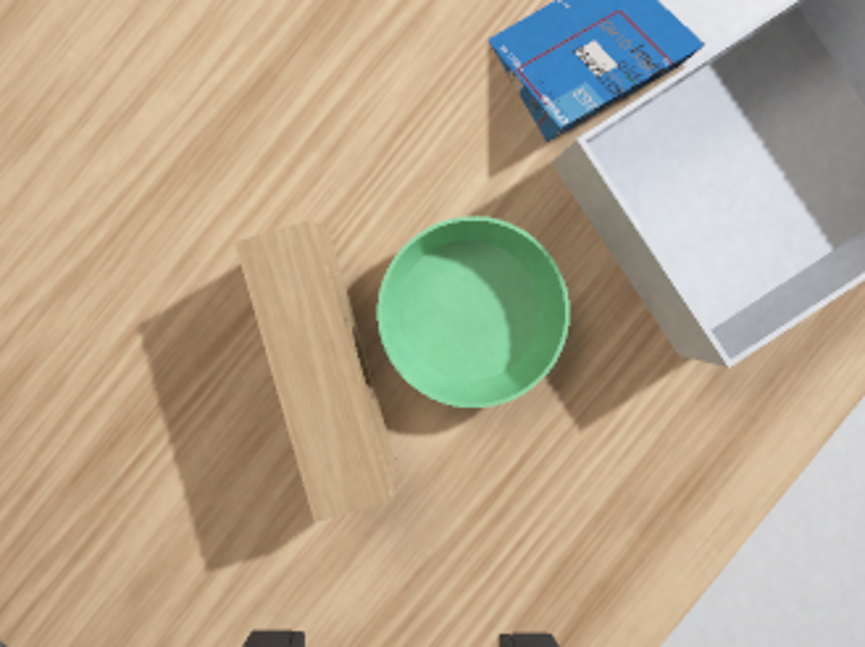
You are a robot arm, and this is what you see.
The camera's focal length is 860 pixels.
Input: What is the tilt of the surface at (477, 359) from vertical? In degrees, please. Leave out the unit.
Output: 90
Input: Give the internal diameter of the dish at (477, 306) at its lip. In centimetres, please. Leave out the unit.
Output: 8
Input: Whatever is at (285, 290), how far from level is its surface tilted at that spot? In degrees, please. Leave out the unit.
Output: 0
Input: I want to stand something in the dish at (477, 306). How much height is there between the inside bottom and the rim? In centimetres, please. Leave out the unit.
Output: 3
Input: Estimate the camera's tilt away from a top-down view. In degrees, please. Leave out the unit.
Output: 3
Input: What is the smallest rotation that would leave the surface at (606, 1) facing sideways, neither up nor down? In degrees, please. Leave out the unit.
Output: 57
